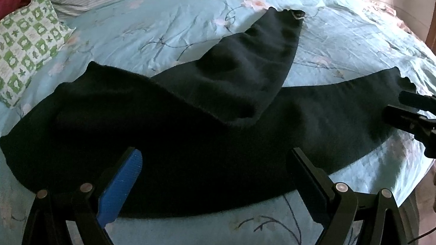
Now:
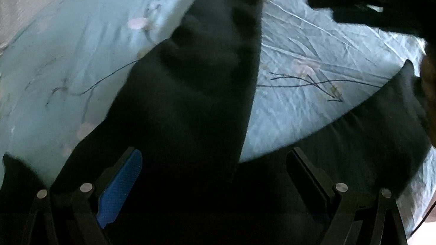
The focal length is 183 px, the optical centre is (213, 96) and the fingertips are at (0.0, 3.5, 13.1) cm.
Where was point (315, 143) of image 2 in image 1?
[325, 89]
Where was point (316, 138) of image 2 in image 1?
[326, 87]
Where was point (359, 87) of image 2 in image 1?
[355, 74]
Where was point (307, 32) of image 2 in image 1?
[326, 46]
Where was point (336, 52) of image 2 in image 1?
[342, 56]
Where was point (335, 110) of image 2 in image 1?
[337, 80]
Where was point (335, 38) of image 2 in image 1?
[344, 51]
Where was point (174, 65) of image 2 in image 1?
[247, 43]
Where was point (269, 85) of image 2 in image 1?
[300, 63]
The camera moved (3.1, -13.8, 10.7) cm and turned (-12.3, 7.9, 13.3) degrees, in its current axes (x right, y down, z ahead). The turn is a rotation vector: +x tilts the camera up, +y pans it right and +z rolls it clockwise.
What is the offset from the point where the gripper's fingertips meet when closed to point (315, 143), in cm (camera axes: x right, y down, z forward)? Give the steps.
In image 1: (325, 89)
Lens distortion: too large to triangulate
Depth ≈ 13.9 cm
Right of the camera ≈ 8.9 cm
Down from the camera ≈ 4.1 cm
From the fingertips = (right, down, depth) - fingertips = (8.9, 4.1, 13.9) - (0.0, 3.5, 13.1) = (8.9, 0.6, 0.8) cm
Between the fingers? no
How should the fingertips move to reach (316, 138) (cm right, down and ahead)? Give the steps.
In image 1: (326, 87)
Lens distortion: too large to triangulate
Depth ≈ 14.1 cm
Right of the camera ≈ 9.2 cm
Down from the camera ≈ 3.7 cm
From the fingertips = (right, down, depth) - fingertips = (9.2, 3.7, 14.1) - (0.0, 3.5, 13.1) = (9.2, 0.2, 1.0) cm
Between the fingers? no
